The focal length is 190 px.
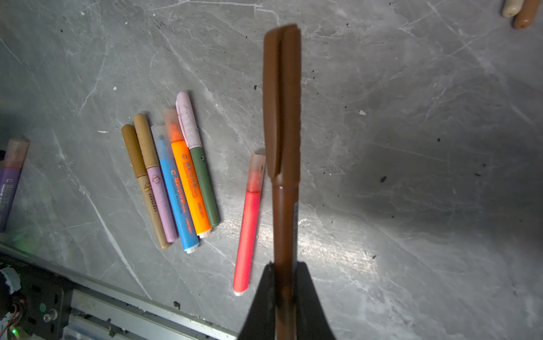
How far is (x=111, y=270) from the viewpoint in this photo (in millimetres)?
234

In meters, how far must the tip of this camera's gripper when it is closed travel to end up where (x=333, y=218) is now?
0.102

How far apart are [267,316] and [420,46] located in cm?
21.9

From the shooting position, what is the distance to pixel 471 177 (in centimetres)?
16.2

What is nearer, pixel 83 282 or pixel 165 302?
pixel 165 302

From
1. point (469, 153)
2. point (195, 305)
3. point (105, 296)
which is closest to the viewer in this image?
point (469, 153)

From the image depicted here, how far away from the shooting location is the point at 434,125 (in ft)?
0.548

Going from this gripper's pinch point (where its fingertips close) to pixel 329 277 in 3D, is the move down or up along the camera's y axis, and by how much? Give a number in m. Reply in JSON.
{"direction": "down", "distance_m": 0.052}

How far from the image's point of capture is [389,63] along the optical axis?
0.174 metres

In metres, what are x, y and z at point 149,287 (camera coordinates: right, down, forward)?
(-0.158, 0.136, 0.223)

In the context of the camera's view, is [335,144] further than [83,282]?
No

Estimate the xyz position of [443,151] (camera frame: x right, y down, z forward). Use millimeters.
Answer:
(139, -10, 166)

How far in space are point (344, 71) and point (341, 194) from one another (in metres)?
0.109

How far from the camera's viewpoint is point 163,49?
8.60 inches

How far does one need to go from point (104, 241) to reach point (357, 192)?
30.3 cm

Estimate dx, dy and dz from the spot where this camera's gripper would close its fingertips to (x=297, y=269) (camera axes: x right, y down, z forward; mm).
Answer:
(7, -6, -9)

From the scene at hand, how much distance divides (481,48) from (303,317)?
23.3 cm

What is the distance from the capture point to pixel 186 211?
0.202m

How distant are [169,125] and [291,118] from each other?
0.602 ft

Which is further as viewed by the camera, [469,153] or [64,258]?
[64,258]

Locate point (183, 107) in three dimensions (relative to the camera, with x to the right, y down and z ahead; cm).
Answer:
(-10.6, -5.5, 20.0)

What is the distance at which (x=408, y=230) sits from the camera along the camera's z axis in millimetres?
171

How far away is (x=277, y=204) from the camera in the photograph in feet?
0.248

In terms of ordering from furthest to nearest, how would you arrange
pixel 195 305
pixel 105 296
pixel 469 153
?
pixel 105 296 → pixel 195 305 → pixel 469 153

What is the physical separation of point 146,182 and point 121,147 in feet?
0.196

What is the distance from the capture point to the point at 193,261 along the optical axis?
8.35 inches

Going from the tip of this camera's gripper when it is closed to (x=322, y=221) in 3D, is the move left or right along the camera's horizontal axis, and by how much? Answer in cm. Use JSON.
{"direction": "right", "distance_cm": 3.9}
